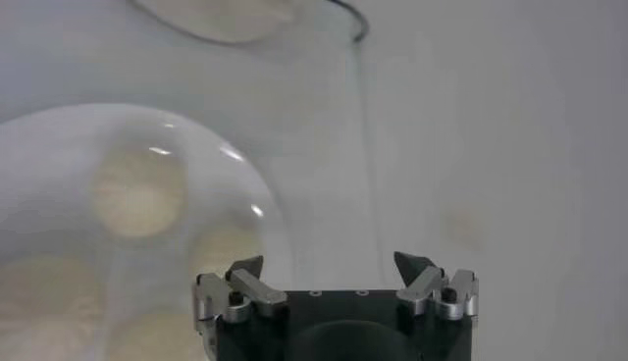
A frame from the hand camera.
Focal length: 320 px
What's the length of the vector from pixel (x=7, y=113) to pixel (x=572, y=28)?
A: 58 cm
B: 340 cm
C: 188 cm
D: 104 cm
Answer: A
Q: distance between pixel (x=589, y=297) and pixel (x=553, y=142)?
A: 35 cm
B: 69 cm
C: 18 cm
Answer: C
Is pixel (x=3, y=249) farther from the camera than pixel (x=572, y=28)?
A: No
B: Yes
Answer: A
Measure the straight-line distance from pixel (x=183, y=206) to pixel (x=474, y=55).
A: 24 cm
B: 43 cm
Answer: B
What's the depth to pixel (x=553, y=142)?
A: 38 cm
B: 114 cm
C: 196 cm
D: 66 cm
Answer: A
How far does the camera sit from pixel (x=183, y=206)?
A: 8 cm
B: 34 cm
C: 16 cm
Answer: B
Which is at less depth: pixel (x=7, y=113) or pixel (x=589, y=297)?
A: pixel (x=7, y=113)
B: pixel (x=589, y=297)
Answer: A
